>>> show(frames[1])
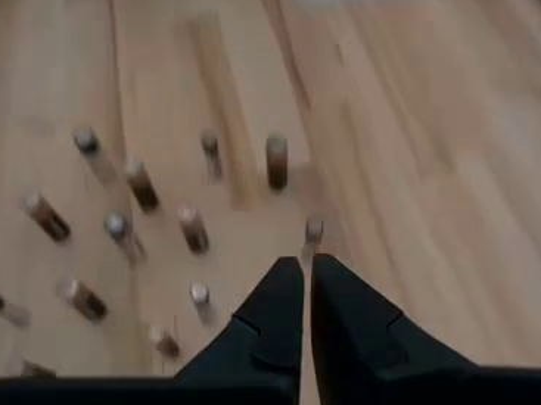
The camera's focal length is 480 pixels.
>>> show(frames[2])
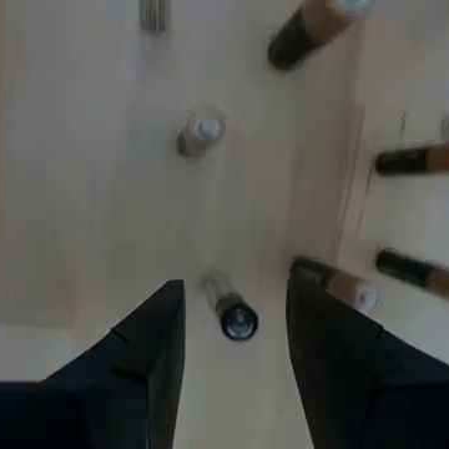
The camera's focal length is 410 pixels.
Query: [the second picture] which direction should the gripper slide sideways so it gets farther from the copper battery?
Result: Left
